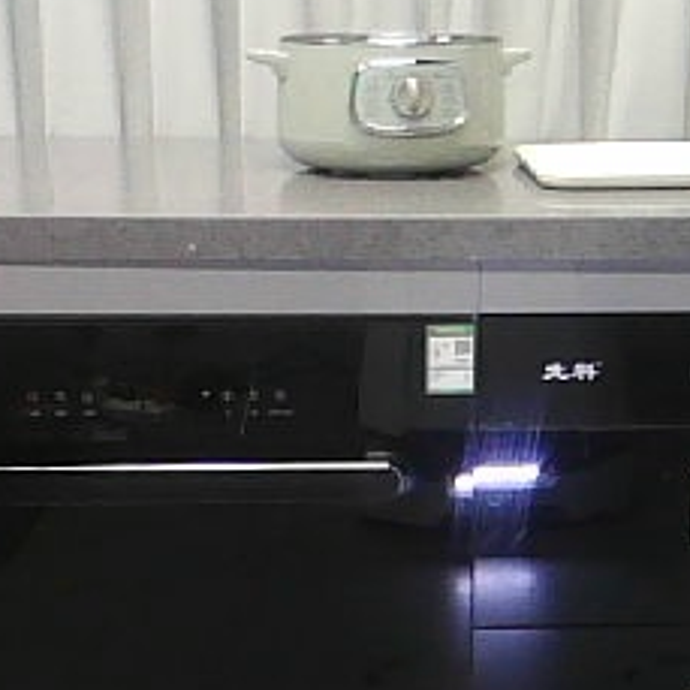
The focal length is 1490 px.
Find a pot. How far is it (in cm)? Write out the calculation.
Pixel: (369, 100)
Endpoints: (388, 34), (388, 173)
Size in pixels = 173 - 34 = 139 px
Real size ≈ 13.5 cm
Distance from the camera = focal length * real size / size in pixels = 1490 * 13.5 / 139 = 144.7 cm
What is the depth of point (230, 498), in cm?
138.6
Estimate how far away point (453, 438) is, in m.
1.394
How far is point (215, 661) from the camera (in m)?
1.454
